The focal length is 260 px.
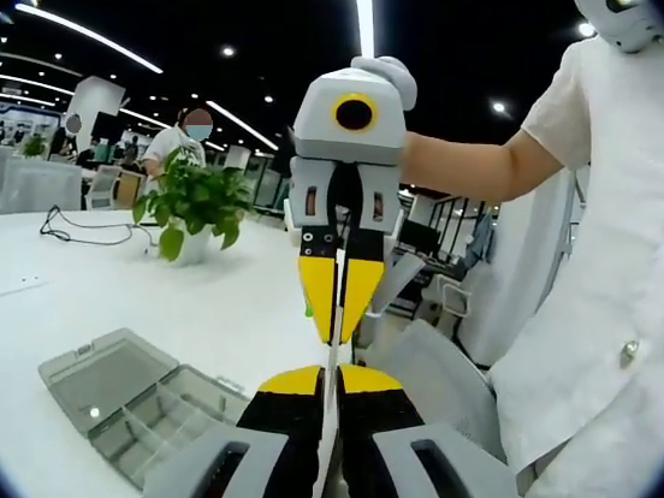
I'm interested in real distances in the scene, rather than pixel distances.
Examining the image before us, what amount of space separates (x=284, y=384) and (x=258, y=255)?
3.075 feet

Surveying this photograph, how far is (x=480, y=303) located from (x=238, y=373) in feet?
8.45

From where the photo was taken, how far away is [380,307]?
1.29 m

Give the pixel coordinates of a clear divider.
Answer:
(331, 369)

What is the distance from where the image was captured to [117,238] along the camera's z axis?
1.901 ft

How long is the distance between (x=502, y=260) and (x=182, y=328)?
2623 mm

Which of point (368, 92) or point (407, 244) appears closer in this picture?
point (368, 92)

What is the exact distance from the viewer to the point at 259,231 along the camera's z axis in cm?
155.2

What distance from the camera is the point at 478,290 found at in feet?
7.71

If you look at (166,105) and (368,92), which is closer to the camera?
(368,92)

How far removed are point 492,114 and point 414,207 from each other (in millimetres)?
2770

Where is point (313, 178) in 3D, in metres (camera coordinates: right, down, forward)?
(-0.013, -0.048, 0.169)

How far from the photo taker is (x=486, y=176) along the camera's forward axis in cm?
27.7

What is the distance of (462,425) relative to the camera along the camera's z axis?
0.16 m

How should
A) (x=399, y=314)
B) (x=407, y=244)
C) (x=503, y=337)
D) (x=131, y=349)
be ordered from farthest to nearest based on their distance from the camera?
(x=407, y=244), (x=399, y=314), (x=503, y=337), (x=131, y=349)

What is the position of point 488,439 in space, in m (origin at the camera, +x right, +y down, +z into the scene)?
(0.128, 0.152, 0.130)

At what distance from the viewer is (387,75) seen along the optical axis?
0.478ft

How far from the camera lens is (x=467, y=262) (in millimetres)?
2601
